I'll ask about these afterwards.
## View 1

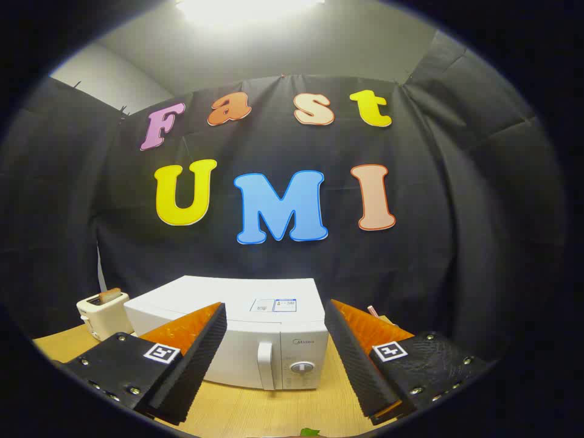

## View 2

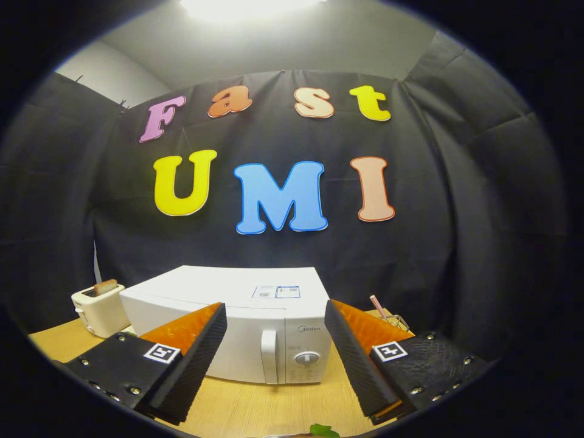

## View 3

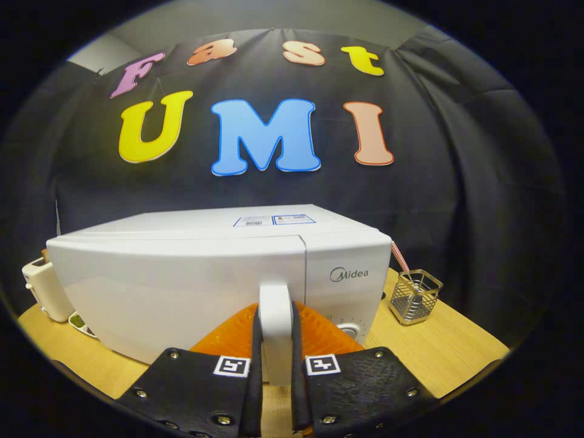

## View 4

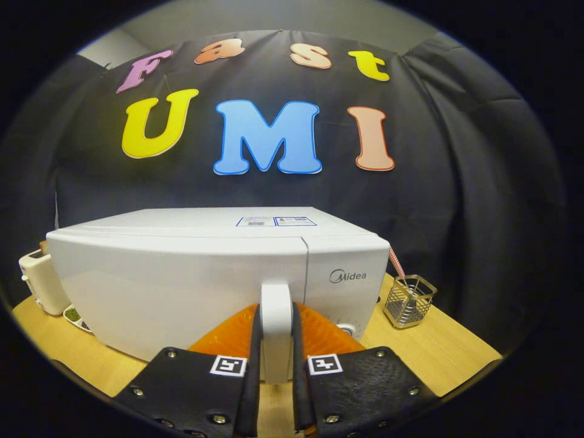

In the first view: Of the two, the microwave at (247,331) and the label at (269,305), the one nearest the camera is the microwave.
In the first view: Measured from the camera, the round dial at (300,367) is 235 millimeters away.
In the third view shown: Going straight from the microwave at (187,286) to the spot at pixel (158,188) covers 522 millimeters.
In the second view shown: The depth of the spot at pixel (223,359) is 235 millimeters.
